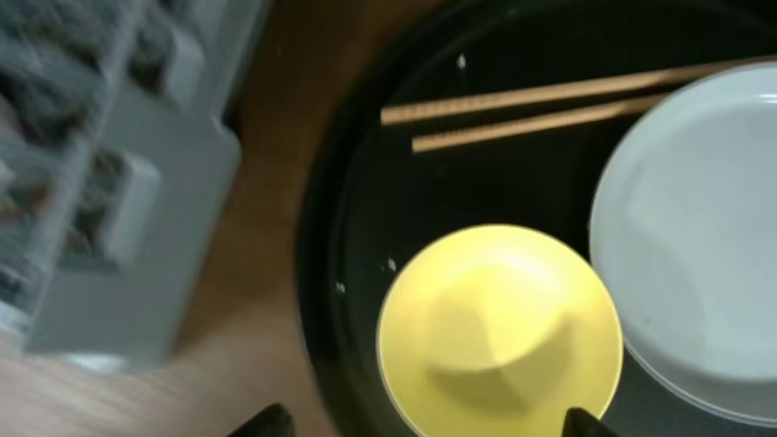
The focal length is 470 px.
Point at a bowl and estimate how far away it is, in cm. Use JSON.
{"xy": [500, 343], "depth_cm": 27.7}
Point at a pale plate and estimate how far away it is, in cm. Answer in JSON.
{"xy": [754, 237], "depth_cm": 26.0}
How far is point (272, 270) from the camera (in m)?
0.308
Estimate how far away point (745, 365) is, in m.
0.256
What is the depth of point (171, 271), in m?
0.290
